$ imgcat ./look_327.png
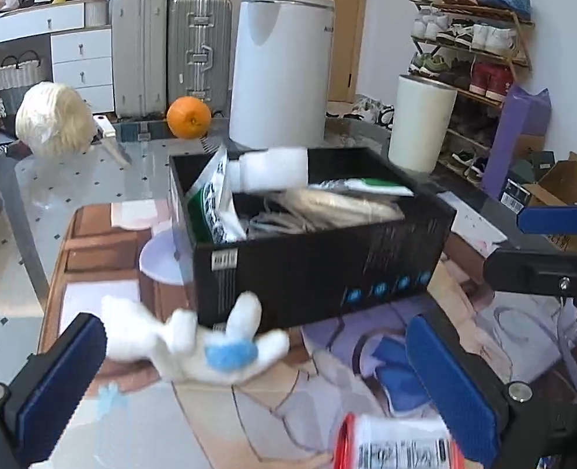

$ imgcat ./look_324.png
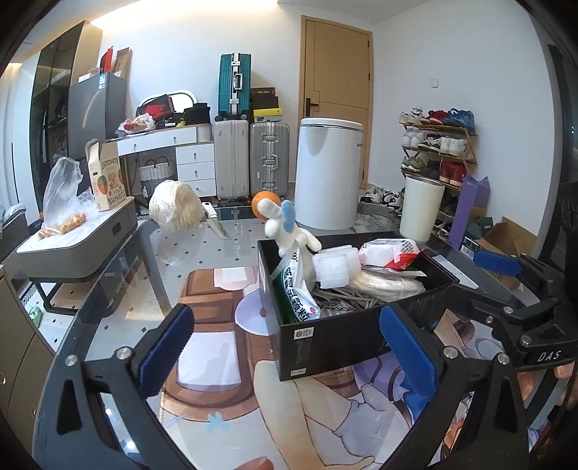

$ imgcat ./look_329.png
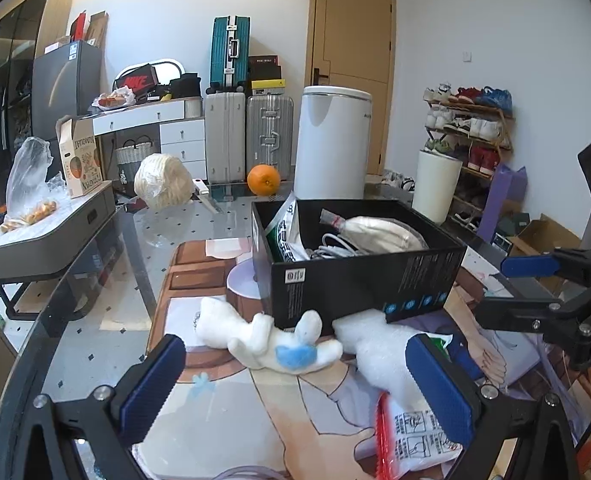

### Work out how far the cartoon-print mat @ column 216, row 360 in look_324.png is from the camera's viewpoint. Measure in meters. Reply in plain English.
The estimated depth of the cartoon-print mat @ column 216, row 360 in look_324.png from the camera is 0.172 m.

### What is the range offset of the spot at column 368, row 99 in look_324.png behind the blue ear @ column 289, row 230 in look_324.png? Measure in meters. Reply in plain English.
The front-to-back separation from the blue ear @ column 289, row 230 in look_324.png back to the spot at column 368, row 99 in look_324.png is 1.976 m.

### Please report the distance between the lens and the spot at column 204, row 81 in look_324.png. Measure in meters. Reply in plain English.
Looking through the camera, the spot at column 204, row 81 in look_324.png is about 1.714 m away.

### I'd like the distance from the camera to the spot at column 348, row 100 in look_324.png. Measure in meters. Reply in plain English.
The depth of the spot at column 348, row 100 in look_324.png is 2.156 m.

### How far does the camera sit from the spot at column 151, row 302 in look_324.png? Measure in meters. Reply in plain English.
The distance from the camera to the spot at column 151, row 302 in look_324.png is 0.234 m.

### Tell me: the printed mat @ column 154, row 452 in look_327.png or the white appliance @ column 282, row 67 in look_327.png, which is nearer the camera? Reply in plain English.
In the depth comparison of the printed mat @ column 154, row 452 in look_327.png and the white appliance @ column 282, row 67 in look_327.png, the closer one is the printed mat.

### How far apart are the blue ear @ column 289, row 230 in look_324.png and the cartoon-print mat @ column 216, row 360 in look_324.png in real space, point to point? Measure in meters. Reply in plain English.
The estimated distance from the cartoon-print mat @ column 216, row 360 in look_324.png to the blue ear @ column 289, row 230 in look_324.png is 0.138 m.

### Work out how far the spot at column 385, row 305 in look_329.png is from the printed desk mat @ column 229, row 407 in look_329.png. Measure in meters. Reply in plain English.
The straight-line distance between the spot at column 385, row 305 in look_329.png and the printed desk mat @ column 229, row 407 in look_329.png is 0.144 m.

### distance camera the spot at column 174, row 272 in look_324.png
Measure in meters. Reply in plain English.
The camera's distance to the spot at column 174, row 272 in look_324.png comes out to 0.294 m.

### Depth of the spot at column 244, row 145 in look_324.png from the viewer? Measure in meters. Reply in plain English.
The camera sees the spot at column 244, row 145 in look_324.png at a depth of 1.737 m.

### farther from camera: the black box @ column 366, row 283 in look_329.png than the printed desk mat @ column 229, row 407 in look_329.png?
Yep.

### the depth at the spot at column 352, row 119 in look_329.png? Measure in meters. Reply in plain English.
Relative to the camera, the spot at column 352, row 119 in look_329.png sits at a depth of 0.423 m.

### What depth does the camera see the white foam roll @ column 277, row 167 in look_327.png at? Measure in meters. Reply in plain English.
The camera sees the white foam roll @ column 277, row 167 in look_327.png at a depth of 0.197 m.

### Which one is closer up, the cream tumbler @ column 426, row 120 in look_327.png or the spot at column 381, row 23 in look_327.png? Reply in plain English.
Comparing the cream tumbler @ column 426, row 120 in look_327.png with the spot at column 381, row 23 in look_327.png, the nearer to the camera is the cream tumbler @ column 426, row 120 in look_327.png.

